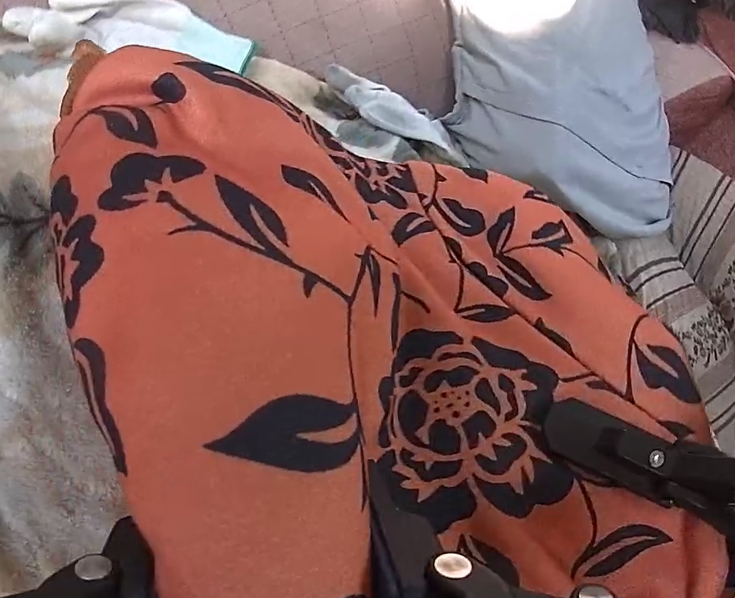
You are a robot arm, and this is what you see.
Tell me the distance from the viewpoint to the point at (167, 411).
3.3 inches
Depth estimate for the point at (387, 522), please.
3.5 inches
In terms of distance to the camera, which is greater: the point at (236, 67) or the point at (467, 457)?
the point at (236, 67)
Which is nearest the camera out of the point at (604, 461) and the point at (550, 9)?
the point at (604, 461)
